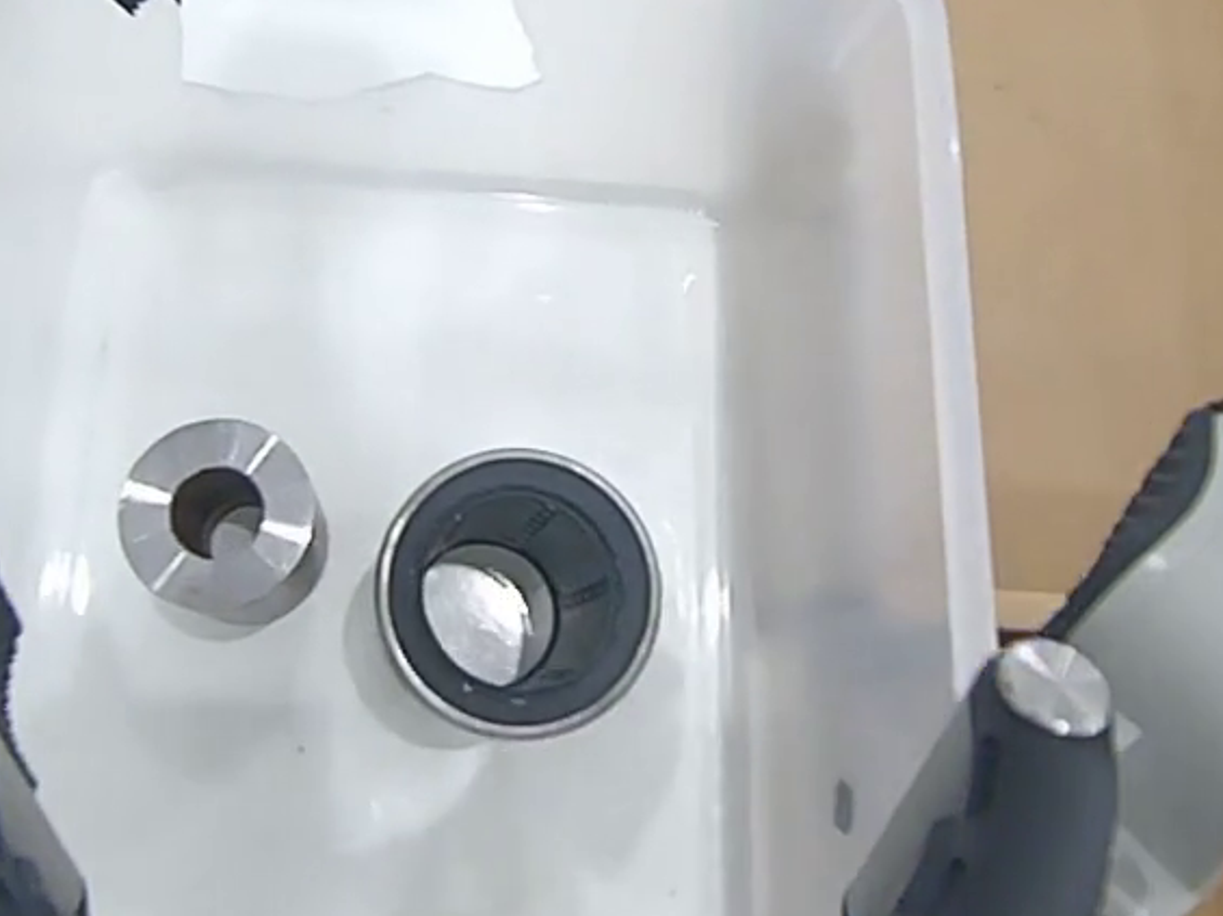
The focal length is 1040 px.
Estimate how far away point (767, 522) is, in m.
0.251
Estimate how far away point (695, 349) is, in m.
0.275
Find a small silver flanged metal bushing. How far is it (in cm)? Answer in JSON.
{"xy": [221, 516], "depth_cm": 21.3}
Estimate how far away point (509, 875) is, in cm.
23.7
